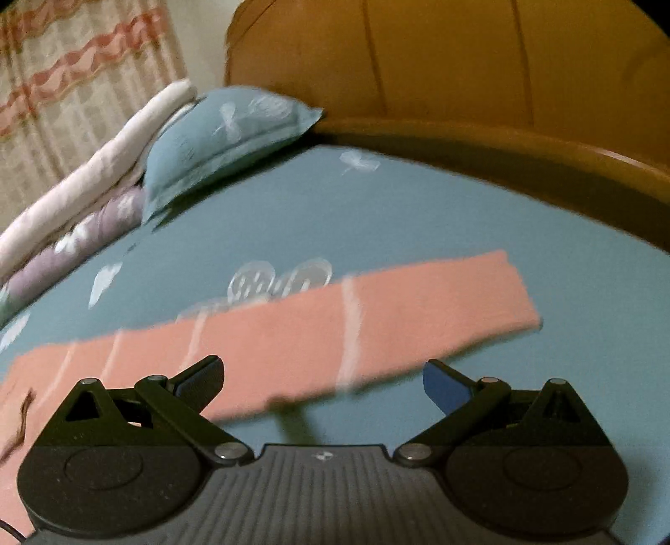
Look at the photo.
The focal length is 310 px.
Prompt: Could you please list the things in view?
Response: Gripper, bed, sheet, striped garment, pillow, folded bedding, headboard, curtain

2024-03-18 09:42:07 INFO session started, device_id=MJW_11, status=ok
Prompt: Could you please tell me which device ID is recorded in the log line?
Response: The recorded device ID is MJW_11.

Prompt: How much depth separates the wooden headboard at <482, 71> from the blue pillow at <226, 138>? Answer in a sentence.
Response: The camera's distance to the blue pillow at <226, 138> is greater than its distance to the wooden headboard at <482, 71> by 0.308 metres.

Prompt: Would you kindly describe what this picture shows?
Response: A black two-fingered gripper is in front of a bed with a blue patterned sheet, where a peach striped garment lies spread out near a pillow, some rolled or folded bedding and a brown headboard.

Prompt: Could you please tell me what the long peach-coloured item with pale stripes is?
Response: It looks like the sleeve of a garment.

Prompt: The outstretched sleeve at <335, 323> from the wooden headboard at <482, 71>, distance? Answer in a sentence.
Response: The segment joining the outstretched sleeve at <335, 323> and the wooden headboard at <482, 71> has a length of 0.313 metres.

